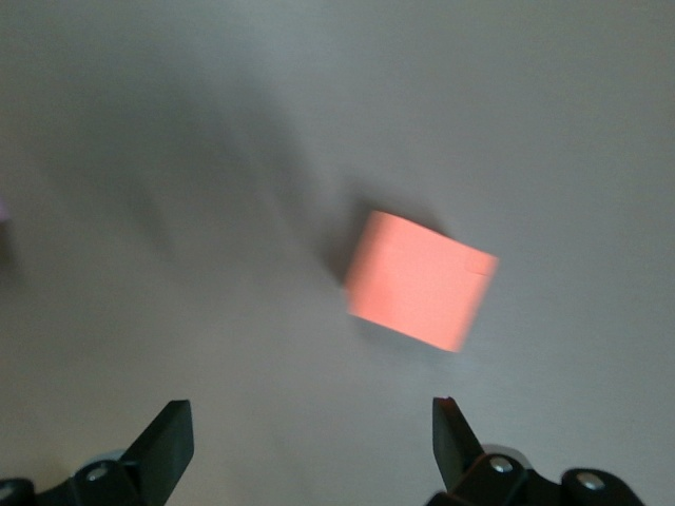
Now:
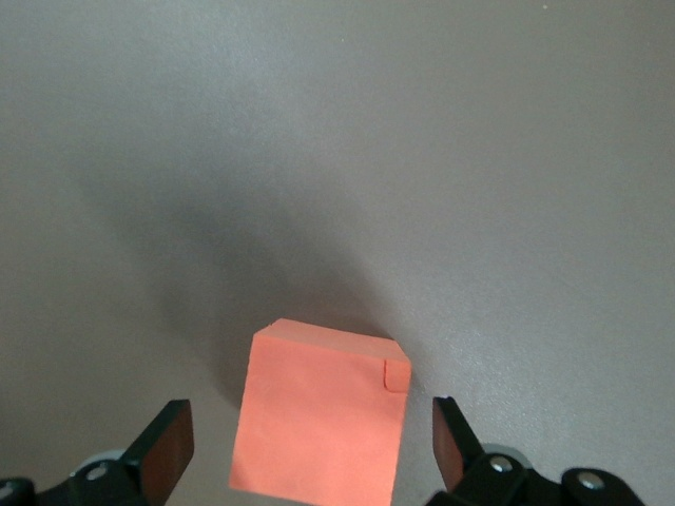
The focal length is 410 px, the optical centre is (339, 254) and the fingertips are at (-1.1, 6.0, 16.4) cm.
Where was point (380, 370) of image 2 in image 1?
[464, 259]
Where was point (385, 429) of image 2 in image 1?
[463, 293]
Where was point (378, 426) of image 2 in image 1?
[458, 290]
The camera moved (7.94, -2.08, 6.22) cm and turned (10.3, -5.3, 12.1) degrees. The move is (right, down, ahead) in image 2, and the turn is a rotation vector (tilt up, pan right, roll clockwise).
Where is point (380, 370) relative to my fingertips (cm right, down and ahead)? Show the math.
Match in image 1: (464, 259)
Lens distortion: small
Without the rotation = (464, 259) rotated by (-10.3, 5.3, -12.1) degrees = (515, 303)
Shift in x = 515 - 380 = 135 px
Pixels from centre = 515 - 339 = 176 px
Depth = (focal length * move right - pixels from centre * move ahead) / shift = (410 * 7.94 - 176 * 6.22) / 135 = (3255.4 - 1094.72) / 135 = 2160.68 / 135 = 16.0 cm
Right of the camera = (x - centre x) * depth / focal length = (380 - 339) * 16.0 / 410 = 1.6 cm
Down from the camera = (y - centre y) * depth / focal length = (370 - 254) * 16.0 / 410 = 4.5 cm
From the fingertips = (right, down, depth) - fingertips = (1.6, 4.5, 16.0) - (-1.1, 6.0, 16.4) = (2.7, -1.5, -0.4) cm
Between the fingers? maybe
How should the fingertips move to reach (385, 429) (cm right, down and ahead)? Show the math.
Match in image 1: (463, 293)
Lens distortion: small
Without the rotation = (463, 293) rotated by (-10.3, 5.3, -12.1) degrees = (524, 338)
Shift in x = 524 - 385 = 139 px
Pixels from centre = 524 - 339 = 185 px
Depth = (focal length * move right - pixels from centre * move ahead) / shift = (410 * 7.94 - 185 * 6.22) / 139 = (3255.4 - 1150.7) / 139 = 2104.7 / 139 = 15.1 cm
Right of the camera = (x - centre x) * depth / focal length = (385 - 339) * 15.1 / 410 = 1.7 cm
Down from the camera = (y - centre y) * depth / focal length = (429 - 254) * 15.1 / 410 = 6.4 cm
From the fingertips = (right, down, depth) - fingertips = (1.7, 6.4, 15.1) - (-1.1, 6.0, 16.4) = (2.8, 0.4, -1.3) cm
Between the fingers? maybe
